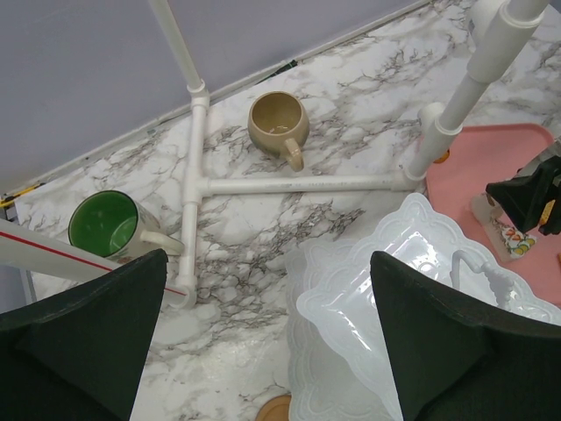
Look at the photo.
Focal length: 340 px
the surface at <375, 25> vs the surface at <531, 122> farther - the surface at <375, 25>
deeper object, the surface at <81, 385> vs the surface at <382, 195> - the surface at <382, 195>
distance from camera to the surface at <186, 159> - 62.9 cm
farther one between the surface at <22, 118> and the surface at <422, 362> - the surface at <22, 118>
